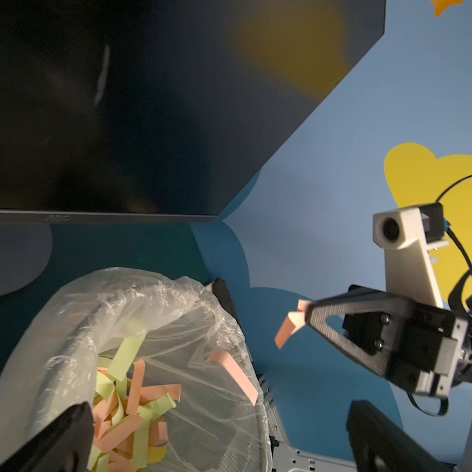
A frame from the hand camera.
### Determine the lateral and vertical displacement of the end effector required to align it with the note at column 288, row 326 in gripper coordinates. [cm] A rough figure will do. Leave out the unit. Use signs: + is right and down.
(6, 6)

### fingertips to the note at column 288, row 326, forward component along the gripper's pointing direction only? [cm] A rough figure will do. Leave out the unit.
11

